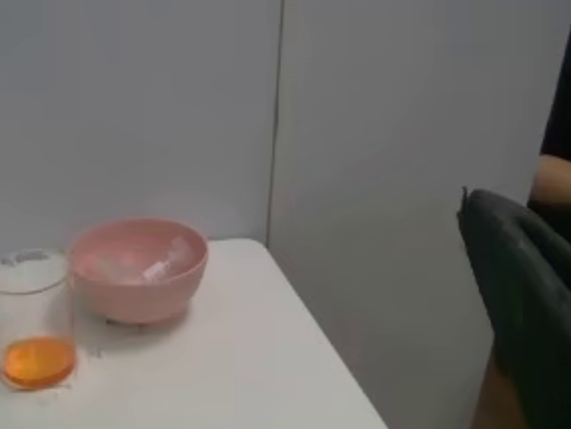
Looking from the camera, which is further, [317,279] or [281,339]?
[317,279]

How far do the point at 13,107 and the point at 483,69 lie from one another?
0.577 metres

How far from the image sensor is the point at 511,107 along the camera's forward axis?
91.4cm

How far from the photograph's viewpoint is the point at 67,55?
684 mm

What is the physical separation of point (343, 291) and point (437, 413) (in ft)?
1.125

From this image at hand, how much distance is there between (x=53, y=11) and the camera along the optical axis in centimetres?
66.1

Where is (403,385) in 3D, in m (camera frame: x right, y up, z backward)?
(0.184, -0.276, -1.089)

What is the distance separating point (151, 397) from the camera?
566 mm

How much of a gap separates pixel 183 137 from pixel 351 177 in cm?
23.3

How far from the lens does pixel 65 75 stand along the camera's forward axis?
2.269 ft

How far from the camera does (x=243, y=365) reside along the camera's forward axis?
62.0 cm

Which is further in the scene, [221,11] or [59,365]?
[221,11]

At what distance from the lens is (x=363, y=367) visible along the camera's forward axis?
3.410 ft

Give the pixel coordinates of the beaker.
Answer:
(31, 323)

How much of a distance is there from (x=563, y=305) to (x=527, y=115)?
88.4 cm

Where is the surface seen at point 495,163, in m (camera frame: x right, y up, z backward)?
(0.277, 0.068, -0.946)

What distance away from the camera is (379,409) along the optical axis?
43.13 inches

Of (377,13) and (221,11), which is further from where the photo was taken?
(377,13)
